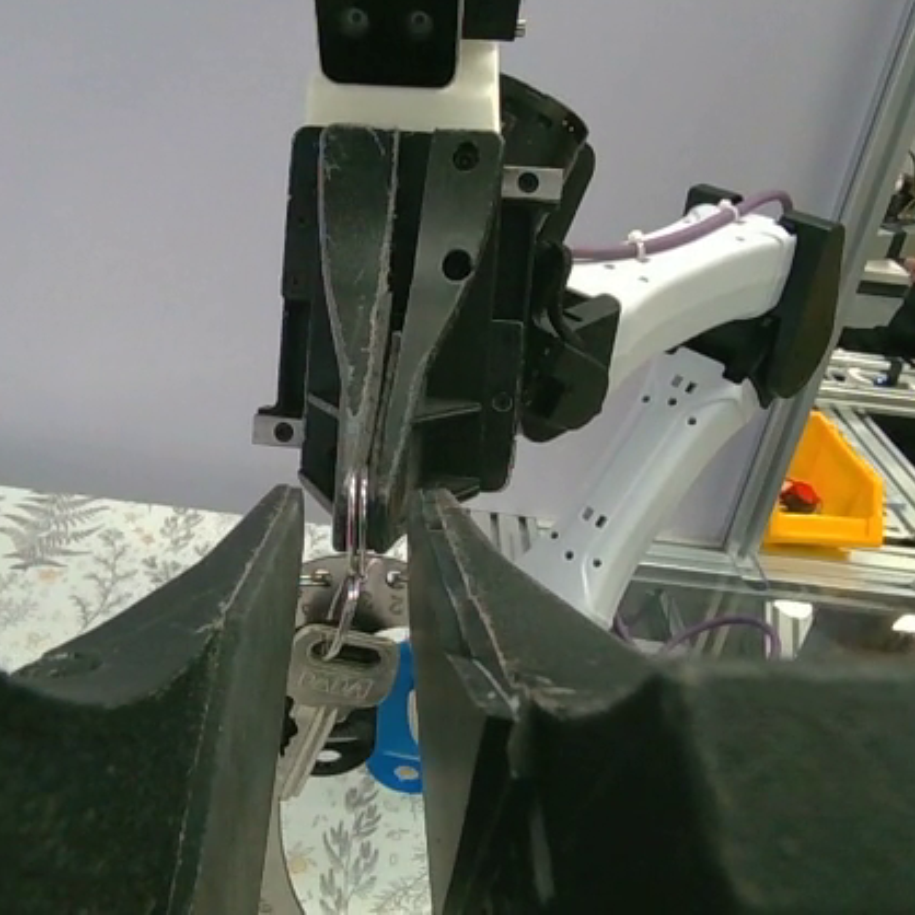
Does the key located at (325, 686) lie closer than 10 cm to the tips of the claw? Yes
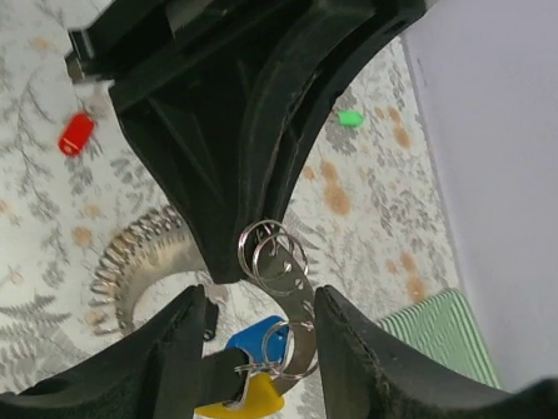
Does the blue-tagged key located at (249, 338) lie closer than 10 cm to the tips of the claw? Yes
